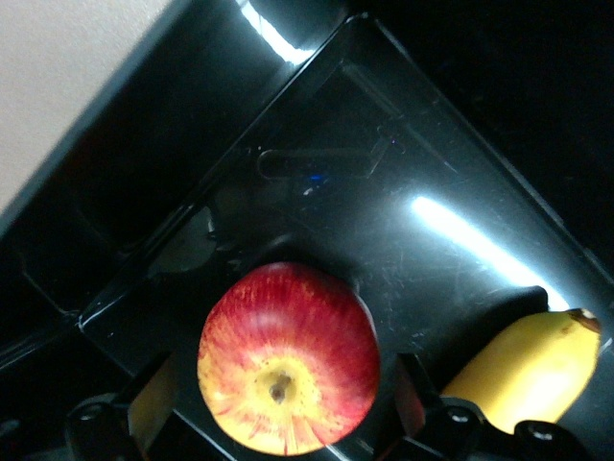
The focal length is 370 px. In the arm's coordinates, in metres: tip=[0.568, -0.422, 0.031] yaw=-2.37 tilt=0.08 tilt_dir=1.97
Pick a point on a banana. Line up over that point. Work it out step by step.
Banana: at (537, 365)
Where the gripper would land: (286, 375)
Offset right in the picture ~ 0.110 m
Offset up in the picture ~ 0.004 m
Picture right, in the arm's axes = (cos(yaw), sin(yaw)) = (cos(-2.37), sin(-2.37)) = (-0.717, -0.697)
Picture up, in the arm's axes = (-sin(yaw), cos(yaw)) = (0.697, -0.717)
Move = offset right * picture right + offset up * picture up = 0.110 * (-0.717, -0.697) + 0.004 * (0.697, -0.717) = (-0.076, -0.080) m
New position = tip + move = (0.568, -0.422) + (-0.076, -0.080) = (0.492, -0.502) m
Distance to move = sqrt((-0.076)**2 + (-0.080)**2) = 0.110 m
Lined up before the move (within 0.02 m)? 0.110 >= 0.02, so no
